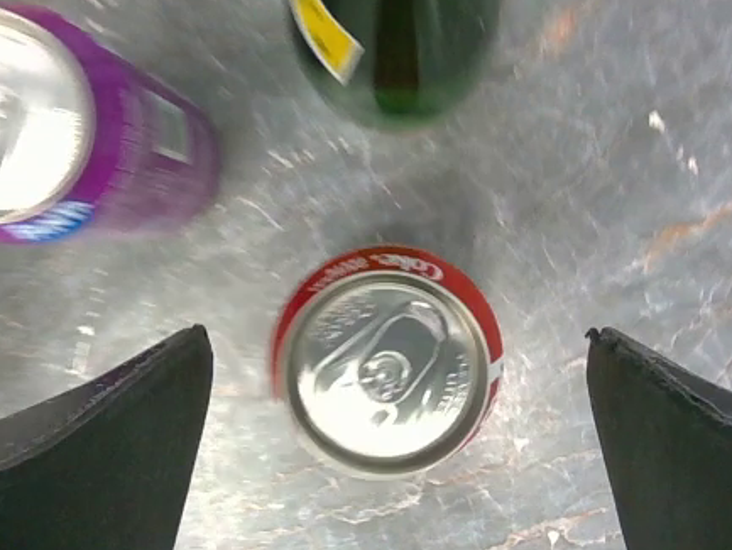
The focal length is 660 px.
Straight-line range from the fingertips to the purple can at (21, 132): 0.110 meters.
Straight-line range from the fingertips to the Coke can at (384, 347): 0.019 meters.
